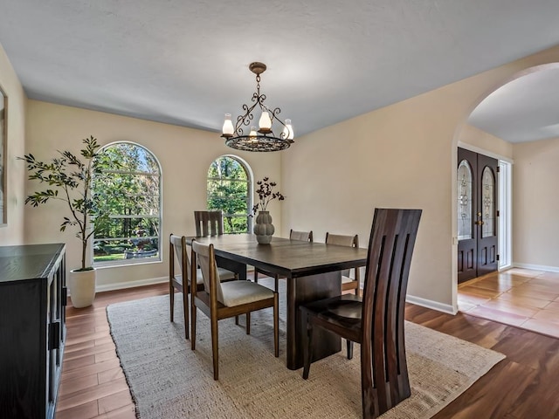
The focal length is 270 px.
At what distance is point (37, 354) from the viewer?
1.04 meters

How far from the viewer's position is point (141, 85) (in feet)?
9.95

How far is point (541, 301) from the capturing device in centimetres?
339

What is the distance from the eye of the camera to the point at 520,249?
544 cm

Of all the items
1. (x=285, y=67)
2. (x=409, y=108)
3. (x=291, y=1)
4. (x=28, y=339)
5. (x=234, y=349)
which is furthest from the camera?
(x=409, y=108)

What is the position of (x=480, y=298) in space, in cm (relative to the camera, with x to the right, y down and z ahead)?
(259, 114, 354)

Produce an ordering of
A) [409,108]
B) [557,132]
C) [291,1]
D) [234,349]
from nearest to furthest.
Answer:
[291,1]
[234,349]
[409,108]
[557,132]

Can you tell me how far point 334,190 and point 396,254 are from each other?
2997 mm

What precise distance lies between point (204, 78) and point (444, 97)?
102 inches

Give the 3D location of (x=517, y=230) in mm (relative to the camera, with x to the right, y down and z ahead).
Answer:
(4730, 425, 5457)

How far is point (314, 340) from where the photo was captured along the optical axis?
6.61ft

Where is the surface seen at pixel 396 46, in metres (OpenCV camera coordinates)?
(0.98, -1.36, 2.29)

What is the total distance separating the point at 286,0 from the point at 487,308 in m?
3.68

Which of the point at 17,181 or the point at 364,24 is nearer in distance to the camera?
the point at 364,24

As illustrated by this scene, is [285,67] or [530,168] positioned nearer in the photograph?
[285,67]

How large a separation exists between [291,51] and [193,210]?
303cm

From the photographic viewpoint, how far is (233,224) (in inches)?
203

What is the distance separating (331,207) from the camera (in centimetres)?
447

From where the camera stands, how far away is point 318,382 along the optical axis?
177cm

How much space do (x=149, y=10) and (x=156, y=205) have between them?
9.71ft

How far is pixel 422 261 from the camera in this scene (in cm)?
328

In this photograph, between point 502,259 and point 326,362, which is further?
point 502,259

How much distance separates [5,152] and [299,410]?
3141 mm
